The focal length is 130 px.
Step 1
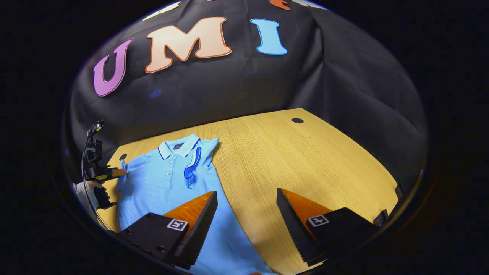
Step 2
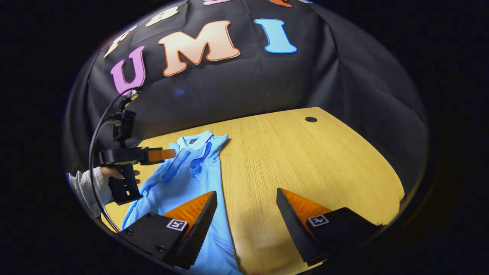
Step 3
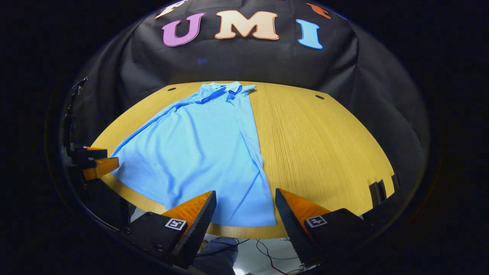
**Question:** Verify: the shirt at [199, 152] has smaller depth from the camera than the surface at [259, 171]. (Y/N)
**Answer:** N.

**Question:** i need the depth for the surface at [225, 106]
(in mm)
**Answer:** 371 mm.

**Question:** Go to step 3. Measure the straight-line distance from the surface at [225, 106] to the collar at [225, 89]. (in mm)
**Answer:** 163 mm.

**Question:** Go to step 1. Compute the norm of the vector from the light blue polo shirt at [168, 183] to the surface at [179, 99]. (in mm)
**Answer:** 365 mm.

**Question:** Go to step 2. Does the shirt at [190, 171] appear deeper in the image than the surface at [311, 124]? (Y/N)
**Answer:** N.

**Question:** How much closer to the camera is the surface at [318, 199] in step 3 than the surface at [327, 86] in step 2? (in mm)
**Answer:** 387 mm.

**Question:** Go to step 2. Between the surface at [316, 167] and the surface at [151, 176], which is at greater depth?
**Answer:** The surface at [151, 176].

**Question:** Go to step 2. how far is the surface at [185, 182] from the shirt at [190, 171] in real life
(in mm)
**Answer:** 37 mm.

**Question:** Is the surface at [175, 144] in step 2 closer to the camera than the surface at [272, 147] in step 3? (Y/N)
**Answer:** N.

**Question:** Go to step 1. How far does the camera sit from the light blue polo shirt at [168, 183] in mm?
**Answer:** 257 mm.

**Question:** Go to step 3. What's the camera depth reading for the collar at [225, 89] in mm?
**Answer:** 472 mm.

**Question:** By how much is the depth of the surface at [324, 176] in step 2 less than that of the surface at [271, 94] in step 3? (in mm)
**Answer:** 259 mm.

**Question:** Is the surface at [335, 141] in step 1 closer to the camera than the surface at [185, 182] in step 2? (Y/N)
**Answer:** N.

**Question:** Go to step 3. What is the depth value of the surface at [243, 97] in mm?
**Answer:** 418 mm.

